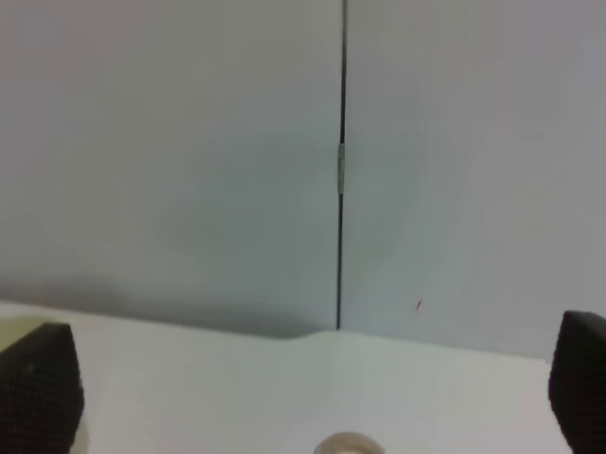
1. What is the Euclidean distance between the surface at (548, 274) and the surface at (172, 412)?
I'd say 32.9 cm.
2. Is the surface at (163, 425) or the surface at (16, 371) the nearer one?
The closer one is the surface at (16, 371).
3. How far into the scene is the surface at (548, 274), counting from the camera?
It's about 48.2 cm away.
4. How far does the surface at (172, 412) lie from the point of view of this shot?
It's about 47.3 cm away.
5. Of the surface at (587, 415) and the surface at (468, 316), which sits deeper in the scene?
My answer is the surface at (468, 316).
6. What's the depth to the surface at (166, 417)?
Estimated at 46.9 cm.
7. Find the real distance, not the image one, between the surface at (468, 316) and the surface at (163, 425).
About 27.6 cm apart.
